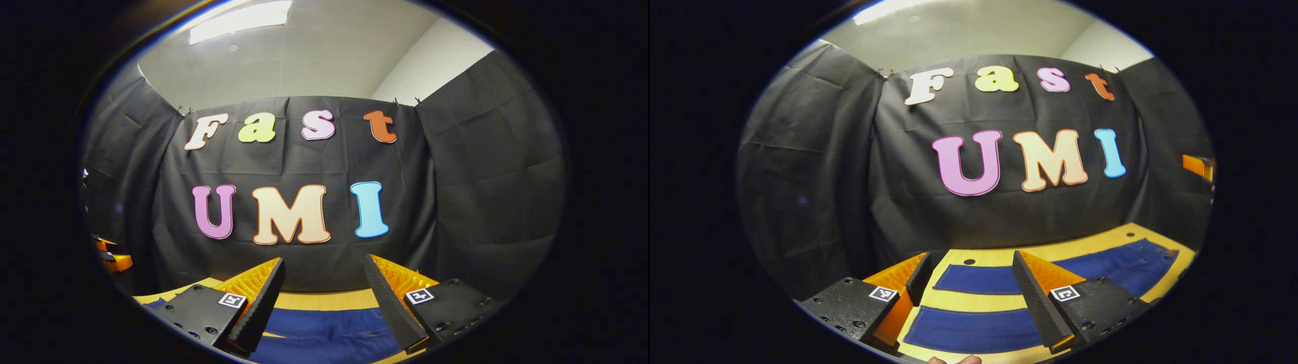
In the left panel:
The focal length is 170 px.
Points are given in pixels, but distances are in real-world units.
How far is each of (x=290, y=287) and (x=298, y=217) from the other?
0.41m

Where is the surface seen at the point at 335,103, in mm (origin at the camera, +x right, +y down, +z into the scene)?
(71, -596, 903)

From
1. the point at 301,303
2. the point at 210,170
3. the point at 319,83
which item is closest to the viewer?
the point at 301,303

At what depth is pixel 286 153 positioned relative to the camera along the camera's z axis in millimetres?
766

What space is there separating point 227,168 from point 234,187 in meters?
0.12

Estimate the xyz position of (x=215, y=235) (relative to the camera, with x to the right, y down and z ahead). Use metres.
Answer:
(-0.521, 0.268, 0.613)

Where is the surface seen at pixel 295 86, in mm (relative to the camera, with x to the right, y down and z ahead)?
(-396, -1533, 1770)

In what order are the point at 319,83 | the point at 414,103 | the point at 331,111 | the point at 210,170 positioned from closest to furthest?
the point at 210,170 < the point at 331,111 < the point at 414,103 < the point at 319,83

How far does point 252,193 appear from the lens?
68.9 cm

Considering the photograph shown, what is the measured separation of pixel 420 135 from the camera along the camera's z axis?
93.9 cm

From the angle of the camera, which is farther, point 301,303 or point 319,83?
point 319,83

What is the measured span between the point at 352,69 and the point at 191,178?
6.939 ft

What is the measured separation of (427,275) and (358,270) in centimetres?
55.3

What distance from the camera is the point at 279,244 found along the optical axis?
0.65 metres

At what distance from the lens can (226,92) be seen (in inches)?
62.82

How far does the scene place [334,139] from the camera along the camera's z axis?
820 mm

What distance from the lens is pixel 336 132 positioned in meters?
0.83

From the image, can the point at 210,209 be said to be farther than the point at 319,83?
No

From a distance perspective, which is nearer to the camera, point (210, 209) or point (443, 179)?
point (210, 209)

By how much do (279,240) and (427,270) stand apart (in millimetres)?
929

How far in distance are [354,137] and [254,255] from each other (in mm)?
845

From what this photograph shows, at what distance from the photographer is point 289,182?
2.383 ft

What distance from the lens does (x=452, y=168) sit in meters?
0.74
